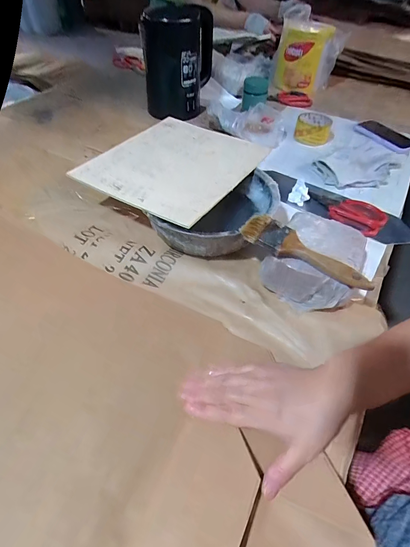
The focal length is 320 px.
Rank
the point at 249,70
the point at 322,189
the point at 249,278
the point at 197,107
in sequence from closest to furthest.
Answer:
the point at 249,278, the point at 322,189, the point at 197,107, the point at 249,70

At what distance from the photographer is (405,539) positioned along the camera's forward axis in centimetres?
27.5

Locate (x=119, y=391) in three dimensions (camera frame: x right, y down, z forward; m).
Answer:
(-0.091, 0.125, 0.338)

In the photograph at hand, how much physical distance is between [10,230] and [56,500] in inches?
15.15

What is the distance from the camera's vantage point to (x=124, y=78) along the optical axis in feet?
4.086

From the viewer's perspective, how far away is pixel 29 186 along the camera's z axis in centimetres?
61.8

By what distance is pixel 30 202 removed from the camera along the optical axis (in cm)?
58.3

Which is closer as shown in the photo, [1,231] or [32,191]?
[1,231]

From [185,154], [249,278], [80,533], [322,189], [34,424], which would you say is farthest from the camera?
[322,189]

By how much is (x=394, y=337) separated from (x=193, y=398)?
213 millimetres

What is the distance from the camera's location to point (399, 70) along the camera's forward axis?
3.744 ft

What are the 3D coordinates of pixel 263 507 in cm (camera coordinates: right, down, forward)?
(5.2, 20.7, 28.5)

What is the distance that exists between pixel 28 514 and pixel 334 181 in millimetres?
717

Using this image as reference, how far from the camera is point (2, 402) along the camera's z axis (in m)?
0.313

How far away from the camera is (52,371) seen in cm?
33.9

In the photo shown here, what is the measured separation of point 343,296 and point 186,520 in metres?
0.303

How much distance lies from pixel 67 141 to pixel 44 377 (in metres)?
0.667

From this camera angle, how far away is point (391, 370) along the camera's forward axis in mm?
306

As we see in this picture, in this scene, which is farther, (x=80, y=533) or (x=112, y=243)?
(x=112, y=243)

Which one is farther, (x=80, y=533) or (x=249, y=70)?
(x=249, y=70)

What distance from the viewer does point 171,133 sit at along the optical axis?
2.138ft

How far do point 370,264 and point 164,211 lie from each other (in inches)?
14.05

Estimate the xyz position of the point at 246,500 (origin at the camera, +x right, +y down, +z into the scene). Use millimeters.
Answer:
(36, 195, 275)
